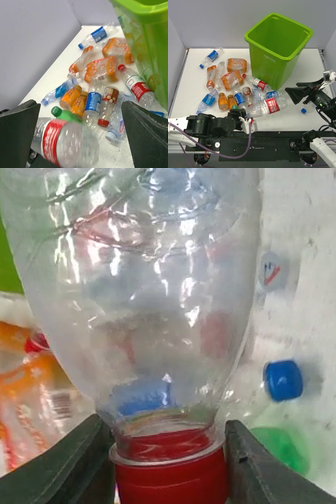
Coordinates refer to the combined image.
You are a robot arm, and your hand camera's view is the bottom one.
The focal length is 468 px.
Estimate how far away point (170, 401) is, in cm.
12.9
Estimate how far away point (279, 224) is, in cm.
38.7
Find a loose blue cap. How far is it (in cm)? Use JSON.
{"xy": [282, 380], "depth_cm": 33.9}
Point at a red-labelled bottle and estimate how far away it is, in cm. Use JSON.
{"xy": [129, 270], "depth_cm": 13.2}
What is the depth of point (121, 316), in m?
0.130
